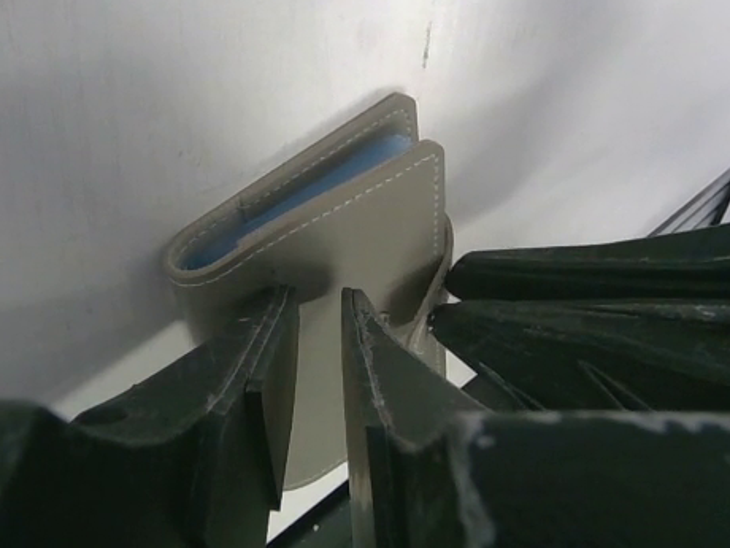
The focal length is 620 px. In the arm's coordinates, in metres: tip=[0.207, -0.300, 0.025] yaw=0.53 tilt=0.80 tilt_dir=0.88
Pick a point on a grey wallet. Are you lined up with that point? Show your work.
Grey wallet: at (349, 213)
Spot straight below the gripper: (300, 284)
Error right in the image ≈ 0.015 m
Error up in the image ≈ 0.014 m
Image right, in the arm's axes = (cos(yaw), sin(yaw)) = (cos(0.53), sin(0.53)) = (0.863, 0.506)
Image up, in the arm's axes = (-sin(yaw), cos(yaw)) = (-0.506, 0.863)
Move = error right · image right + error up · image up = 0.015 · (0.863, 0.506) + 0.014 · (-0.506, 0.863) = (0.006, 0.020) m
Target = tip + move = (0.207, -0.300) + (0.006, 0.020) = (0.213, -0.280) m
Distance to move = √(0.006² + 0.020²) = 0.021 m
Lined up (within 0.02 m)? 0.021 ≥ 0.02, so no
